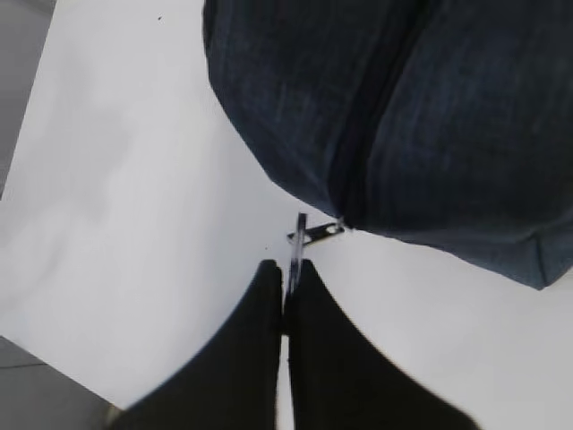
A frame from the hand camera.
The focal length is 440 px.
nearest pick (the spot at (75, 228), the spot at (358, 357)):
spot at (358, 357)
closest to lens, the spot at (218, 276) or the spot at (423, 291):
spot at (423, 291)
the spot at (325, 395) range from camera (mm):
63
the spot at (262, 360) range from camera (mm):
73
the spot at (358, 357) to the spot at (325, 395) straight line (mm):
13
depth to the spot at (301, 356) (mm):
78
